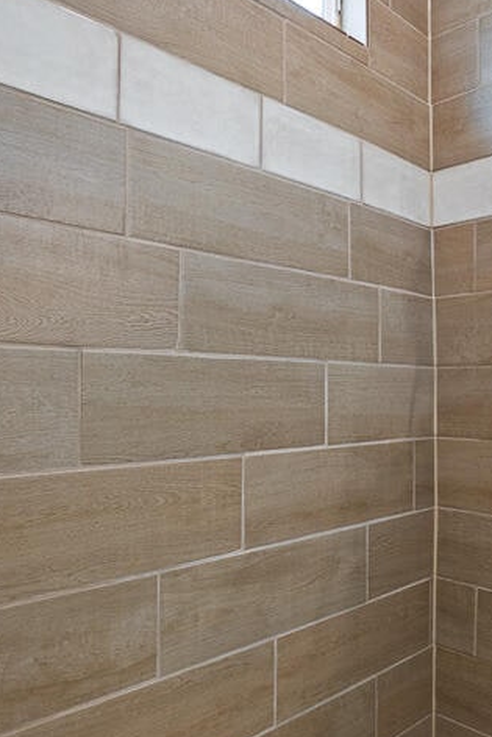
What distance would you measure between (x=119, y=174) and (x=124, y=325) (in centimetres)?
25

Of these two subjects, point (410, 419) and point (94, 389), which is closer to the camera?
point (94, 389)

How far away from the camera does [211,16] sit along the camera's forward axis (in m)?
1.25

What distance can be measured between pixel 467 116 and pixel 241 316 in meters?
0.87

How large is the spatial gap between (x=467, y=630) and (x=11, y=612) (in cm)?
114

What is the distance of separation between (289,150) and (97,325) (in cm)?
59

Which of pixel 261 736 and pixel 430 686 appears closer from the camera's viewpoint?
pixel 261 736

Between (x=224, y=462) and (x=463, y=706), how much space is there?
977 millimetres

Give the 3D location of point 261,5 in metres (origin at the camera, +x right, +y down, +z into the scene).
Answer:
(0.03, -0.71, 1.33)

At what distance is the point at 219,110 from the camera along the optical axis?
1239mm

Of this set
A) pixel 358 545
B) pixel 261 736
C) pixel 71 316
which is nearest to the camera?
pixel 71 316

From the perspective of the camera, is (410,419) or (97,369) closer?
(97,369)

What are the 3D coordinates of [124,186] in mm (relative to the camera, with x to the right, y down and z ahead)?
(-197, -293, 1093)

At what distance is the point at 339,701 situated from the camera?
4.46ft

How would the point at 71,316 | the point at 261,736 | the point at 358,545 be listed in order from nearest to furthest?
the point at 71,316 < the point at 261,736 < the point at 358,545

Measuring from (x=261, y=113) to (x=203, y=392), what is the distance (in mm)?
572

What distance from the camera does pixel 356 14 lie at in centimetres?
158

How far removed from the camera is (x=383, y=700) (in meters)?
1.46

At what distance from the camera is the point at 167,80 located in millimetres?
1171

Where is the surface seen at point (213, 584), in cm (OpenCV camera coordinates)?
(-6, 40, 115)

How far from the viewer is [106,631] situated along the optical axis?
1.01 meters

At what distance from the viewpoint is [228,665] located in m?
1.16

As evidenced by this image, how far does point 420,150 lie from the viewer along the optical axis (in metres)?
1.68
